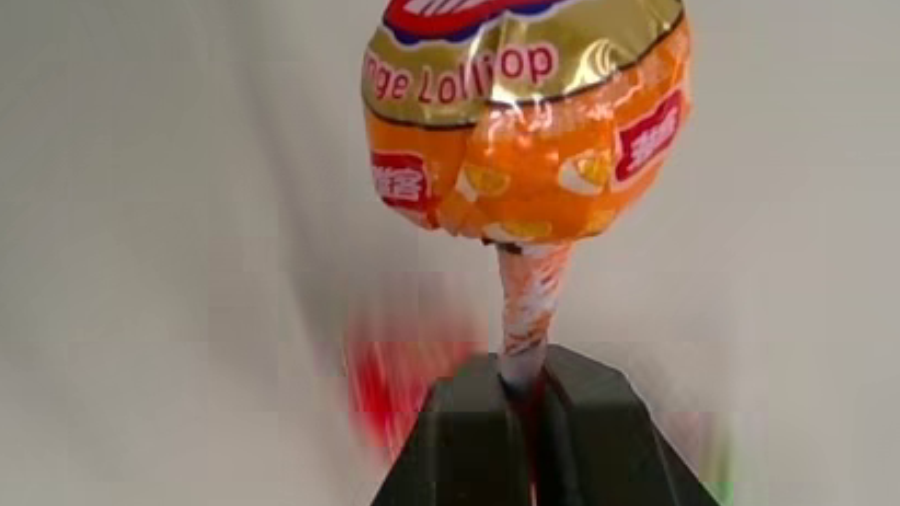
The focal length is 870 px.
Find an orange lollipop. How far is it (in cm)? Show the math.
Location: (526, 86)
Edge pixels: (368, 42), (634, 203)
Size in the image = sqrt((634 - 368)^2 + (203 - 42)^2) = 311 px
Physical size ≈ 2.9 cm
Depth = focal length * physical size / size in the image = 870 * 2.9 / 311 = 8.1 cm
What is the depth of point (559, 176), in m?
0.076
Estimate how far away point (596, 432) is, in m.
0.076
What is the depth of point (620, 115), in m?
0.076
